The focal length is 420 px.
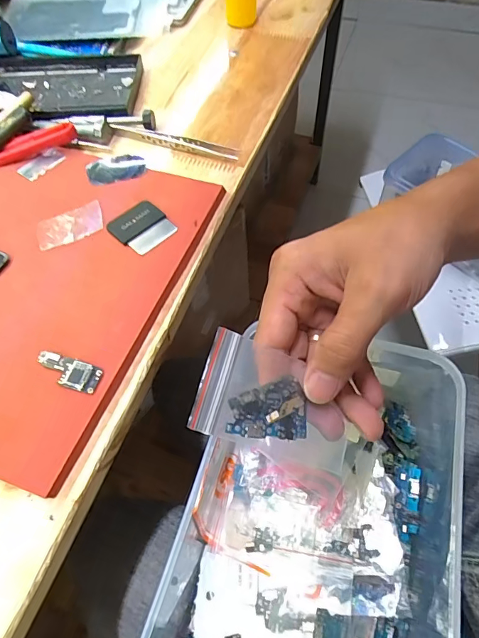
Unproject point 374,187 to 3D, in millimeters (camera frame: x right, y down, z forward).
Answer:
(240, -234, 738)

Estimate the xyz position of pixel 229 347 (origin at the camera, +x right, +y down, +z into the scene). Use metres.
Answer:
(-0.005, 0.014, 0.203)

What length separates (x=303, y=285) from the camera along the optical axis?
206 millimetres

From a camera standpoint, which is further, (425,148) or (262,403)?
(425,148)

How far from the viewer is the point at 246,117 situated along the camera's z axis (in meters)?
0.389

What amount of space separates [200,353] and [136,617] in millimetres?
570

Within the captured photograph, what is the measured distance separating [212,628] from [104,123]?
0.400m

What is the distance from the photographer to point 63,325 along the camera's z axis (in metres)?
0.265

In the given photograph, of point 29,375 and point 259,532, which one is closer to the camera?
point 29,375

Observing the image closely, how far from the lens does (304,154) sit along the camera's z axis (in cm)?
117.2

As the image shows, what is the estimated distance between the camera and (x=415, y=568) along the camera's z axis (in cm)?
28.5

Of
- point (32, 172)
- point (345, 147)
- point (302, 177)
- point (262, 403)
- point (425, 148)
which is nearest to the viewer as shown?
point (262, 403)

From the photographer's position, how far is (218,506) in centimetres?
30.1

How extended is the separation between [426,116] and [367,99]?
0.771 ft

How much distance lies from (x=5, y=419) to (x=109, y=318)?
0.268ft

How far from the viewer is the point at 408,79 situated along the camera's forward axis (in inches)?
61.66

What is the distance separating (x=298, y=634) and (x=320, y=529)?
0.208 feet

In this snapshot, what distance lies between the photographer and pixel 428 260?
19.9cm

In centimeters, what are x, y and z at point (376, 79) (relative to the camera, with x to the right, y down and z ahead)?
(50.8, -88.7, 154.3)

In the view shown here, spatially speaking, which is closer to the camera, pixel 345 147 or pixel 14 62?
pixel 14 62

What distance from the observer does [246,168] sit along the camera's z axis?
1.152ft

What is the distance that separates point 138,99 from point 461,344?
49.8 cm

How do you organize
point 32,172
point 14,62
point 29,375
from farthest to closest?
point 14,62 → point 32,172 → point 29,375
